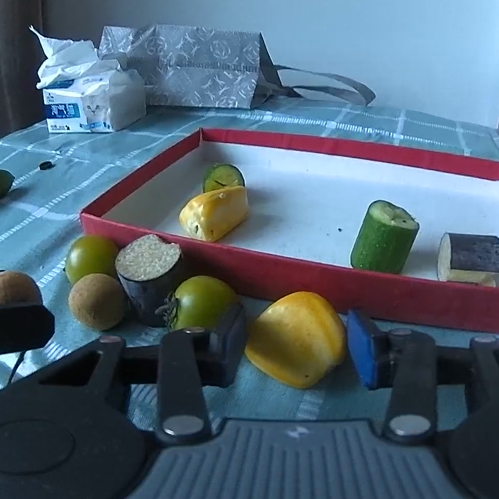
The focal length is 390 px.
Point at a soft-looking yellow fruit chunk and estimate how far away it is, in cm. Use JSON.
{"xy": [297, 338], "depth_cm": 16.0}
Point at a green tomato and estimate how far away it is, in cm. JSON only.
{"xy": [205, 298], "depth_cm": 16.5}
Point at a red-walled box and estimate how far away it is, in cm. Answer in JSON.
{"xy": [311, 188], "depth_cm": 33.0}
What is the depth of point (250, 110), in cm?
54.7
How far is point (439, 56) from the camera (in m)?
0.69
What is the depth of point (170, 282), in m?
0.18
